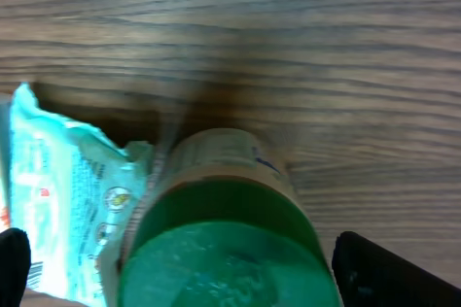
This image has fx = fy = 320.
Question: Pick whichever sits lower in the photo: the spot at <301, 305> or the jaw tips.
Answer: In the photo, the spot at <301, 305> appears lower than the jaw tips.

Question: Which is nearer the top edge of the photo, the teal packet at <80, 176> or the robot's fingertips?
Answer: The teal packet at <80, 176> is nearer the top of the photo than the robot's fingertips.

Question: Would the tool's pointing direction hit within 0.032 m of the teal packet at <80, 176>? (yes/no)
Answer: no

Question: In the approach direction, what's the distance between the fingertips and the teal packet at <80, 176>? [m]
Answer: Roughly 0.053 m ahead of the tips.

